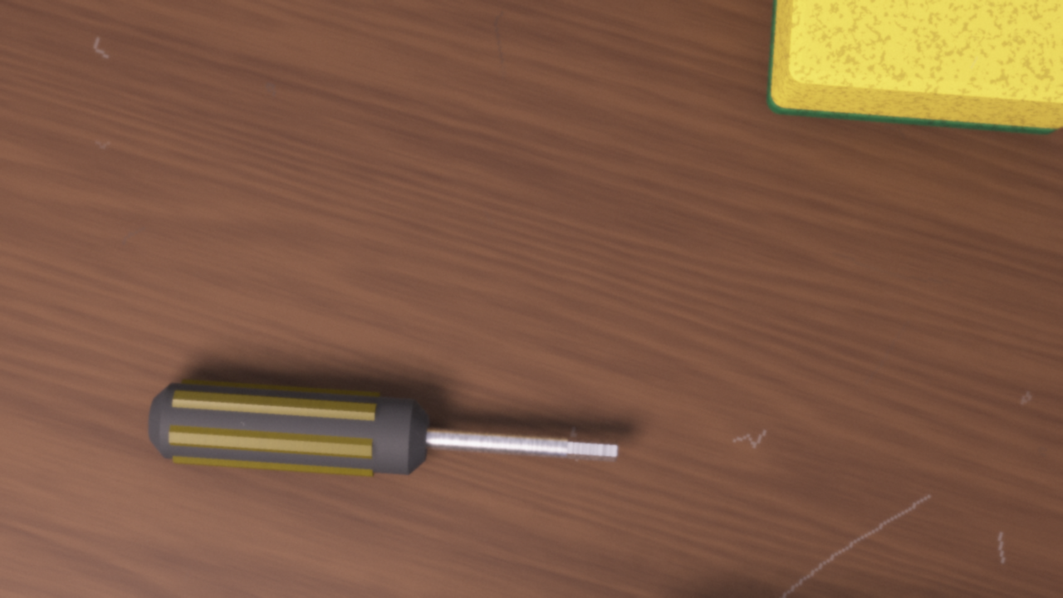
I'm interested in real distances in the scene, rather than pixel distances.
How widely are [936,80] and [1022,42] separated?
0.058 ft

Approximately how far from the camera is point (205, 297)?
0.335 metres

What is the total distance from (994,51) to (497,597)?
143 millimetres

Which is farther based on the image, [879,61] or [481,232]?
[481,232]

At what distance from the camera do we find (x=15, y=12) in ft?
1.117

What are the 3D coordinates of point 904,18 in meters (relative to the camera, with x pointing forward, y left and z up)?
(0.306, -0.070, 0.052)

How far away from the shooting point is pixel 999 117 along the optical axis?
32.4cm

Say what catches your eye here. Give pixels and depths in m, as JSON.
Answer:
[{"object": "screwdriver", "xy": [325, 431], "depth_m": 0.318}]

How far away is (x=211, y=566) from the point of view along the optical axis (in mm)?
331

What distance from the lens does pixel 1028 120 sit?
32.4 cm

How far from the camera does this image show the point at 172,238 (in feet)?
1.104

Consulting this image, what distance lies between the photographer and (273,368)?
1.097 feet

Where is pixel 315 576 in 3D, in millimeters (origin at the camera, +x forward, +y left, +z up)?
(331, 44, -56)

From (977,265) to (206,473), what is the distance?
163mm

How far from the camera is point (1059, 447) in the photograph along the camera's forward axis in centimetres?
33.2

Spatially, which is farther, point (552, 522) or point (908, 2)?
point (552, 522)

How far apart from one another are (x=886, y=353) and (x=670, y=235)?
50 mm
